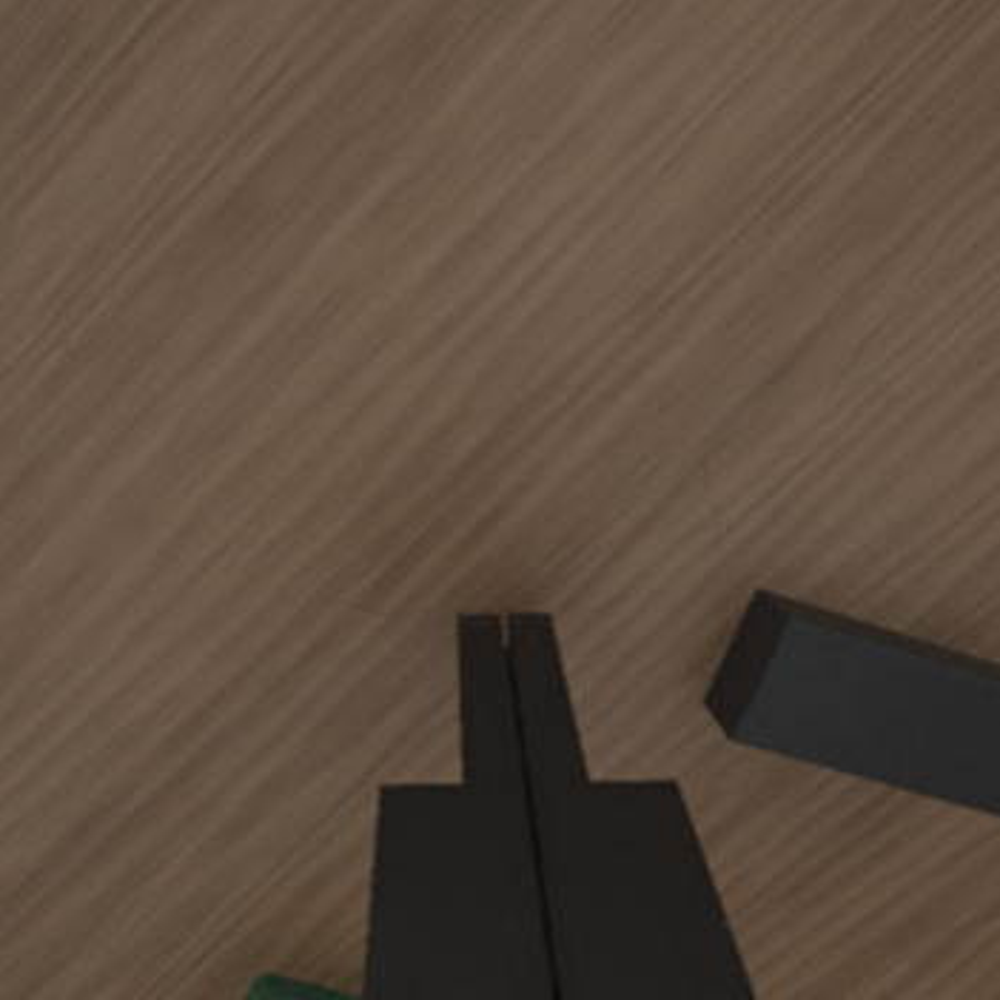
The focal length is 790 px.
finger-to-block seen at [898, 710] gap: 0.073 m
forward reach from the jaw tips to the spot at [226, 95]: 0.018 m
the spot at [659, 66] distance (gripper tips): 0.100 m
